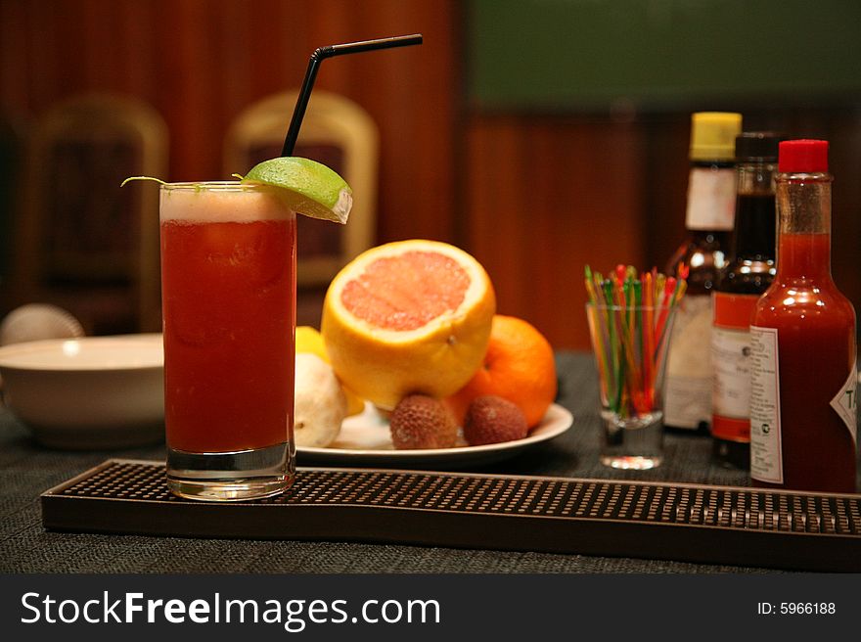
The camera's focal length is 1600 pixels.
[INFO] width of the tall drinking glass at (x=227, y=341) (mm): 59
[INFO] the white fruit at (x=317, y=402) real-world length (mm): 48
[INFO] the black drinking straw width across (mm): 6
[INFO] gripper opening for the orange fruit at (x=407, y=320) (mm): 94
